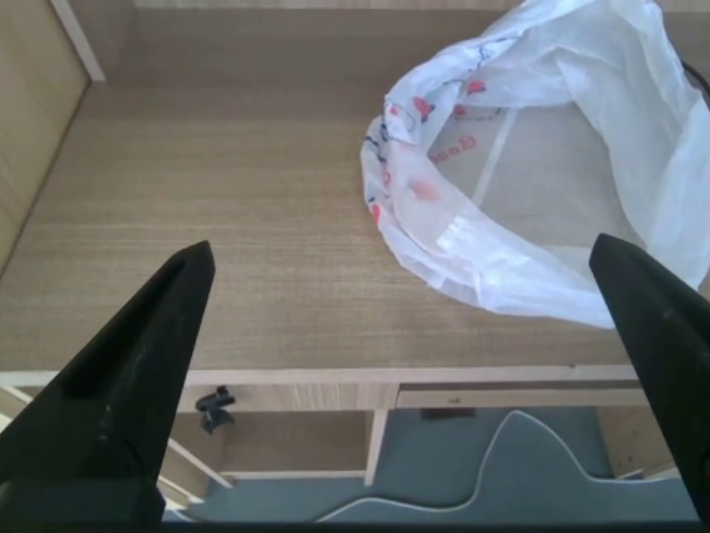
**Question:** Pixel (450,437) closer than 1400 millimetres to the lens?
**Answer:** Yes

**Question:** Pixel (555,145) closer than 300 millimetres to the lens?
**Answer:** No

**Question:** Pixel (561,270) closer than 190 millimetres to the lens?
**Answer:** No

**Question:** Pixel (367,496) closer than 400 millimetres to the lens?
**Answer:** No

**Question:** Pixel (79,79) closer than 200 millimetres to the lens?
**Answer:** No

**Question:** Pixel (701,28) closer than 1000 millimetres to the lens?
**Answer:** Yes

